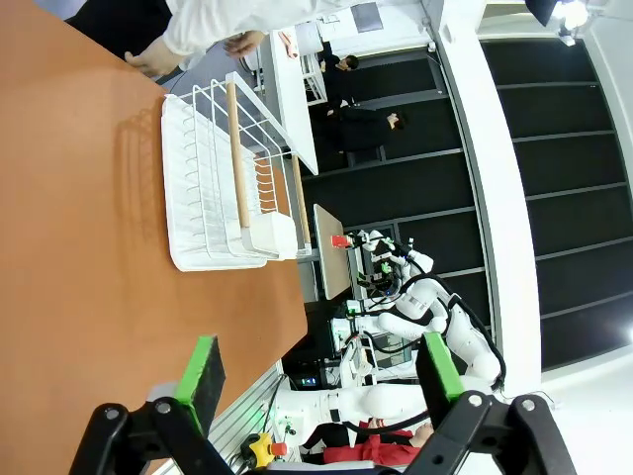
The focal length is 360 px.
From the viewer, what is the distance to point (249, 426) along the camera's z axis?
2.786ft

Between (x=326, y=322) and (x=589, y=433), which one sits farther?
(x=589, y=433)

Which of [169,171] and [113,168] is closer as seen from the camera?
[113,168]

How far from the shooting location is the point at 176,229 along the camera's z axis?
21.56 inches

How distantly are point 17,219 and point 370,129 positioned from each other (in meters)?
4.808

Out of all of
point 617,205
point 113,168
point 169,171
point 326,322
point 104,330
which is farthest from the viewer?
point 617,205

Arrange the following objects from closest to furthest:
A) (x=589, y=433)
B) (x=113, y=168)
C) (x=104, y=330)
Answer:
(x=104, y=330) → (x=113, y=168) → (x=589, y=433)

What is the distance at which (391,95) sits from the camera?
4698mm

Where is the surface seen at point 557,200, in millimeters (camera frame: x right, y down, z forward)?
(3204, -564, 4005)

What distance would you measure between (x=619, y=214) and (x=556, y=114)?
5.486ft

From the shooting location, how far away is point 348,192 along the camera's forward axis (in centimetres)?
501.7

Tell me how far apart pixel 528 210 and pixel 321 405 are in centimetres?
427.1

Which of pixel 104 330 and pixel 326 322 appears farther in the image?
pixel 326 322

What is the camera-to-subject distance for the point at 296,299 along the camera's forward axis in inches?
46.10

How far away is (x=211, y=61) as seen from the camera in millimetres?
2416

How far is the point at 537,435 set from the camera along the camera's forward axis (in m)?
0.088

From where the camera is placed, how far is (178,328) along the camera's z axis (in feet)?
1.682

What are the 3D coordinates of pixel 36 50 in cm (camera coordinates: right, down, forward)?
(-31.8, -21.8, 27.3)

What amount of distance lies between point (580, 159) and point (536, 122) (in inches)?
31.75

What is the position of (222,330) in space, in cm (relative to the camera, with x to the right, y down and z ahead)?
(-17.7, 16.4, 64.7)

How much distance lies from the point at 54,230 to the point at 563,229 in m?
5.146

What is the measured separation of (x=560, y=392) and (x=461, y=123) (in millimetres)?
3935

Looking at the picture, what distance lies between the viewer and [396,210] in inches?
189.96
